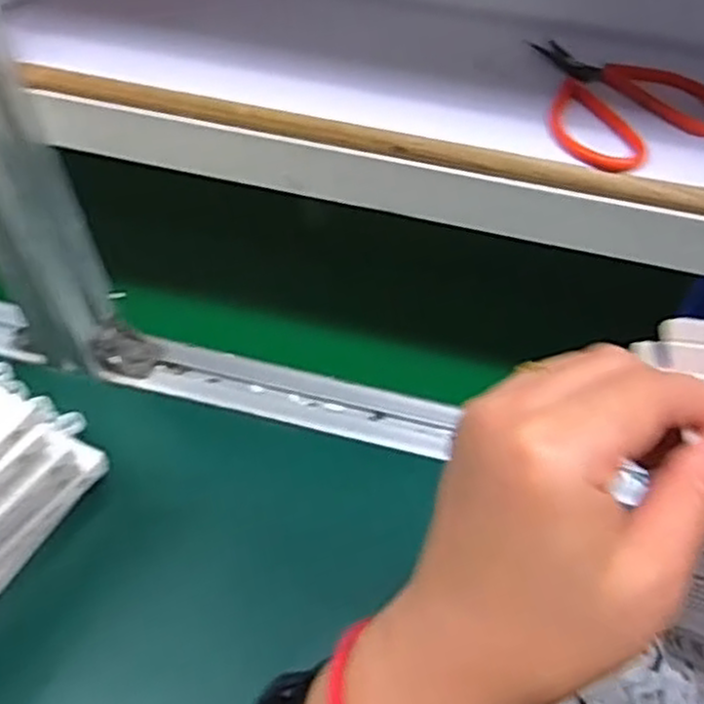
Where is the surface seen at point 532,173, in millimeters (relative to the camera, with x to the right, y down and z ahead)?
(94, -92, 366)

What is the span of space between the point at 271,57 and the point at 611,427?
1.118ft

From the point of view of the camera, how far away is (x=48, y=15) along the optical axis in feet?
1.480

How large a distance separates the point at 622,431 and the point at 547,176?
19.1cm

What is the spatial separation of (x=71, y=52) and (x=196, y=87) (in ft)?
0.229

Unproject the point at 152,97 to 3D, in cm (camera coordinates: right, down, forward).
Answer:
(-10.4, -13.9, 40.5)

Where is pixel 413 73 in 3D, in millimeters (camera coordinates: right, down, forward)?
(38, -173, 441)

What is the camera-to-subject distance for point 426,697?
23.5 cm

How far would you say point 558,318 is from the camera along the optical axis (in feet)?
2.010

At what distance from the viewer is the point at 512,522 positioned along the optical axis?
0.213 metres

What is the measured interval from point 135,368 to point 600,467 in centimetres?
42.7

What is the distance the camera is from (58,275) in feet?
1.705

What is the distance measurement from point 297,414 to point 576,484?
360 mm

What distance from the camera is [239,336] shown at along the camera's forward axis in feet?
2.149

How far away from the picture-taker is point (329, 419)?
55.2 centimetres

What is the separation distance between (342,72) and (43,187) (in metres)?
0.190

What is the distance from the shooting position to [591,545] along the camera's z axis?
210mm

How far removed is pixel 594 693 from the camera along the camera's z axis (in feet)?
1.393
